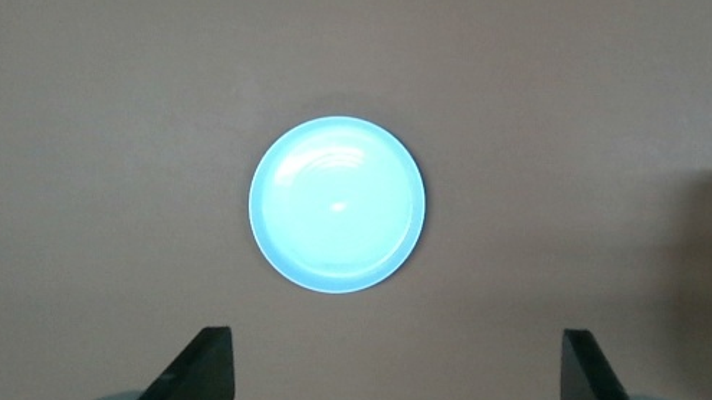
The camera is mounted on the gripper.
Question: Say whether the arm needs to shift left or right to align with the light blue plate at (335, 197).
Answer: Left

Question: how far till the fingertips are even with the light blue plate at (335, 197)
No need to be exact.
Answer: 0.44m

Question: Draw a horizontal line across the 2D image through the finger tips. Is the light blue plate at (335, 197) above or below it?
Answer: Above

